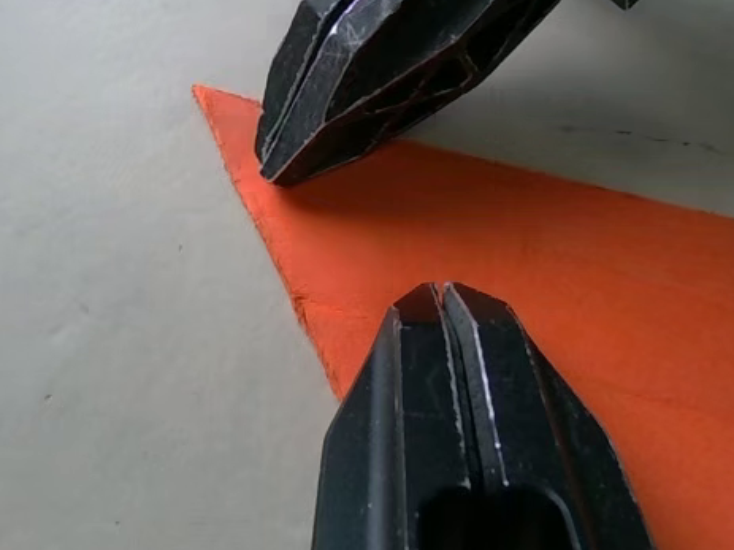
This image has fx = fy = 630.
[request] Taking 24 cm as the threshold, is the spot at pixel [170, 392] beyond it from the camera? Reply YES or NO.
[reply] NO
[request] depth of the spot at pixel [100, 243]
[reply] 10.9 cm
[request] Estimate depth: the spot at pixel [103, 352].
[reply] 10.0 cm
[request] The spot at pixel [243, 534] — depth?
[reply] 8.6 cm
[request] For the log: distance between the spot at pixel [550, 171] and the spot at pixel [170, 392]?
[reply] 7.5 cm
[request] Distance of the spot at pixel [206, 35] from camera < 30 cm? Reply YES or NO.
[reply] YES
[request] Determine whether the spot at pixel [62, 126] is positioned at a distance of less than 24 cm from the camera. Reply YES or NO.
[reply] YES
[request] Guess how far the spot at pixel [550, 171] is from the lens.
[reply] 11.2 cm
